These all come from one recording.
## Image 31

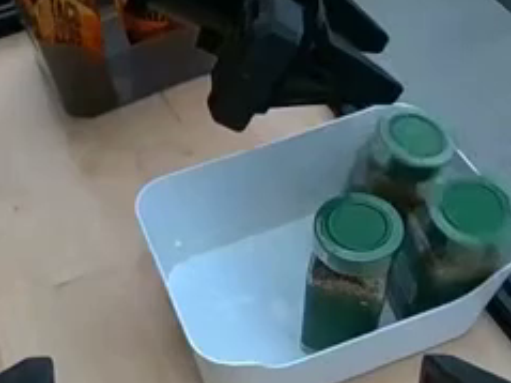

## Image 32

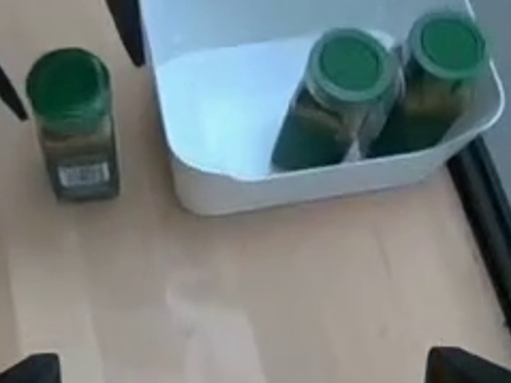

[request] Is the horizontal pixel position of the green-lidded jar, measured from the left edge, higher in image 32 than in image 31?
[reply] no
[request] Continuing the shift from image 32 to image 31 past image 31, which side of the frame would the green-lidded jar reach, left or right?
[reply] right
